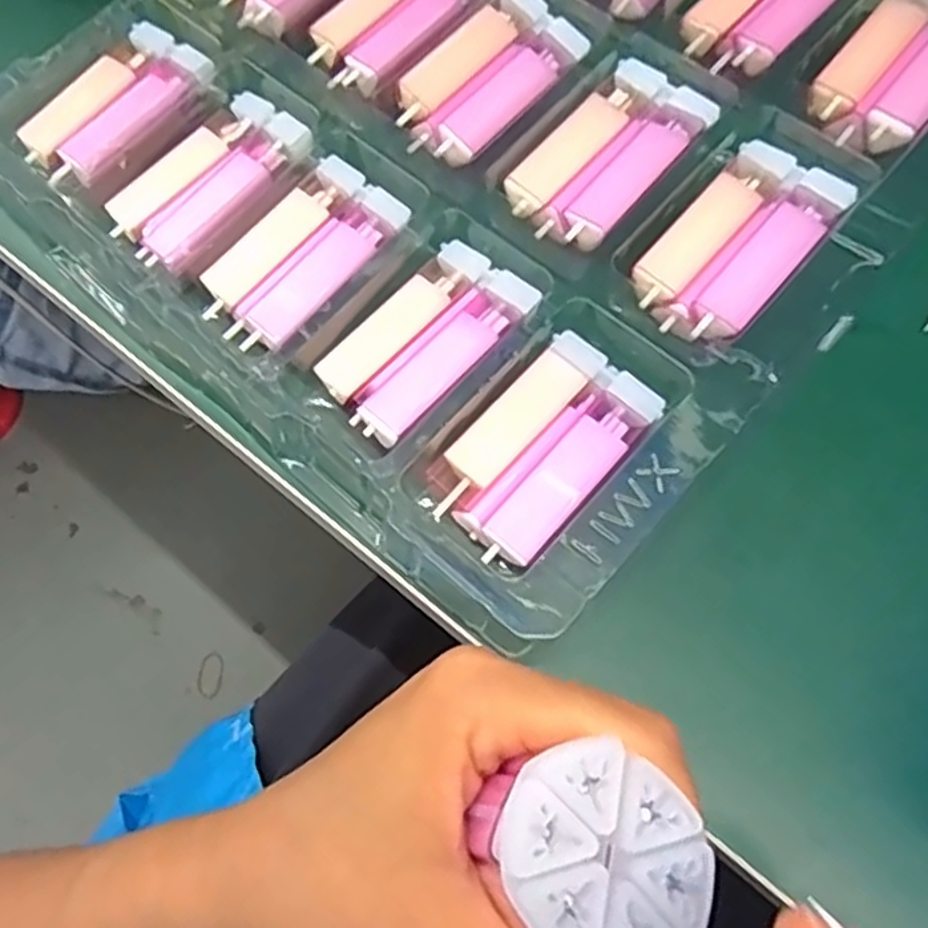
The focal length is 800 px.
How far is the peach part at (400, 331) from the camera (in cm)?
26.3
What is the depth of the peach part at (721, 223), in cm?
26.5
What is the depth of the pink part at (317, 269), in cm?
27.1
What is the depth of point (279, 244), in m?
0.27
